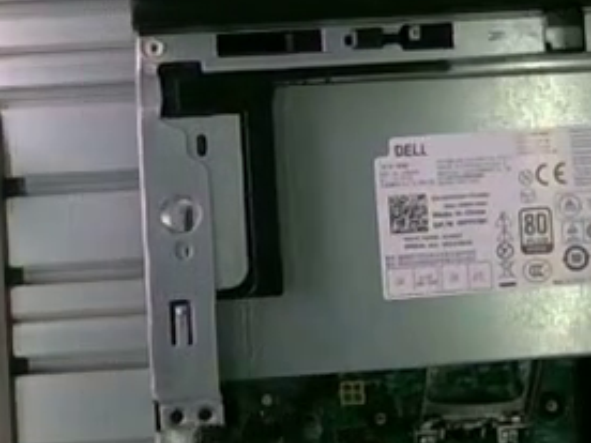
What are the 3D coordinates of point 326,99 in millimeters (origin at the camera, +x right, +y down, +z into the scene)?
(8, -32, 224)

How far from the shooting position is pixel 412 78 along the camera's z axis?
0.23 meters

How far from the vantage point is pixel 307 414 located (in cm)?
37.6

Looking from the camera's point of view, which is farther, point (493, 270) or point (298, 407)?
point (298, 407)

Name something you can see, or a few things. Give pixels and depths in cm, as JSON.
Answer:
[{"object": "power supply", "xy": [478, 219], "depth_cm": 23.4}]

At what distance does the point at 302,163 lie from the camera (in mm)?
225

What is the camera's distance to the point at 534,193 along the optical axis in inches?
9.27

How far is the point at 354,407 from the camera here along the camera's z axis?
37.9 cm

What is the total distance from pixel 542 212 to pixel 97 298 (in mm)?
211

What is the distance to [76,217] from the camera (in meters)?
0.37

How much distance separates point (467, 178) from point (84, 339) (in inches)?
8.28

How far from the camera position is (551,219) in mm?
237

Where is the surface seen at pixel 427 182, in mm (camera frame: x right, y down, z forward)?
(34, -11, 231)

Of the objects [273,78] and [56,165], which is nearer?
[273,78]

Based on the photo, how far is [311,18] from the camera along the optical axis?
212mm

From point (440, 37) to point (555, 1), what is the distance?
0.03m

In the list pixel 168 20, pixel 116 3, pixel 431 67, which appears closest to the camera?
pixel 168 20

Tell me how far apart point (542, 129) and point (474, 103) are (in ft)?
0.07
